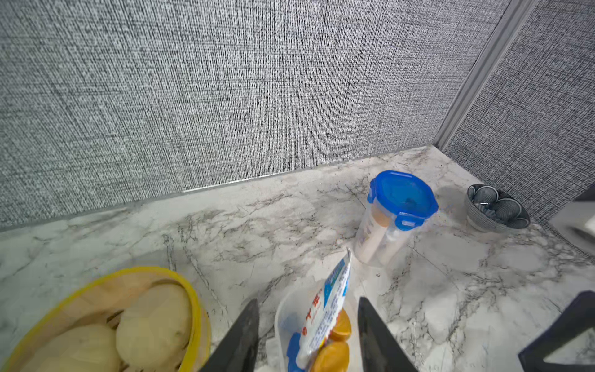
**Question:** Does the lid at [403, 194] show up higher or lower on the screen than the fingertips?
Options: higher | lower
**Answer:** higher

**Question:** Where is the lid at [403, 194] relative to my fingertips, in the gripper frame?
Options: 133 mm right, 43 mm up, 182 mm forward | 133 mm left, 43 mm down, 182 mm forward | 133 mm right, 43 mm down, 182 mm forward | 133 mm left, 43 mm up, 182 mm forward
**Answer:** 133 mm right, 43 mm down, 182 mm forward

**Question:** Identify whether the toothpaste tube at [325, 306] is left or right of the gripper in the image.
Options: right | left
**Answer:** right

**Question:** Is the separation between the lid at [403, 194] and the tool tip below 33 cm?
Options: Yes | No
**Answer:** Yes

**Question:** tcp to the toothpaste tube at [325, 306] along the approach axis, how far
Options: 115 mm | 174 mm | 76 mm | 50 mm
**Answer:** 50 mm

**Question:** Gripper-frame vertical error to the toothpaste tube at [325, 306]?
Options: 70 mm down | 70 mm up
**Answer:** 70 mm down

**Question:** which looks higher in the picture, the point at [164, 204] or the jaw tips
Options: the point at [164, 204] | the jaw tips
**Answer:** the point at [164, 204]

